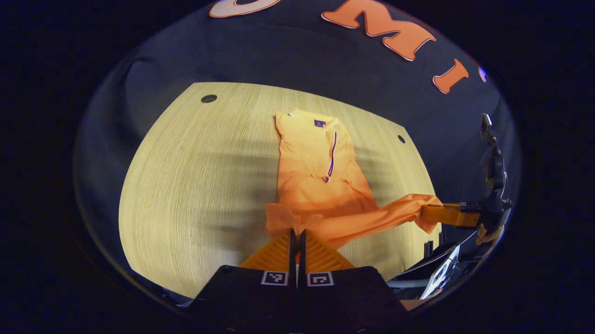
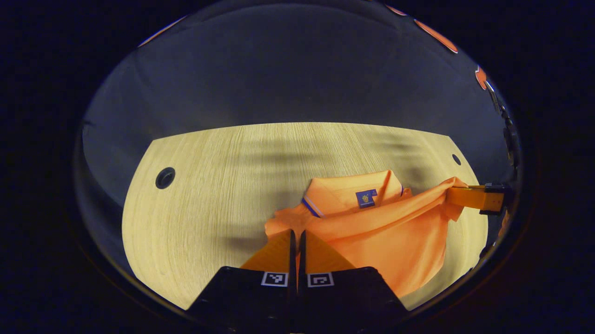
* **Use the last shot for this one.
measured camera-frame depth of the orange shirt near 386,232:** 6.8 inches
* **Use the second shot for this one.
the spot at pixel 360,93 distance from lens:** 9.6 inches
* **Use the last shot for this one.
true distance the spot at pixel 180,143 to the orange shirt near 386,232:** 18.6 inches
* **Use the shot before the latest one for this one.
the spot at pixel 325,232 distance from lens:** 6.2 inches
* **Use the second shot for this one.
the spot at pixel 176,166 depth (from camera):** 9.5 inches
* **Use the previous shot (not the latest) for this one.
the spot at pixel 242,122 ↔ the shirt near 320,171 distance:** 10.3 inches
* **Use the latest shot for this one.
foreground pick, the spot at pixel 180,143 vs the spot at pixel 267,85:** The spot at pixel 267,85
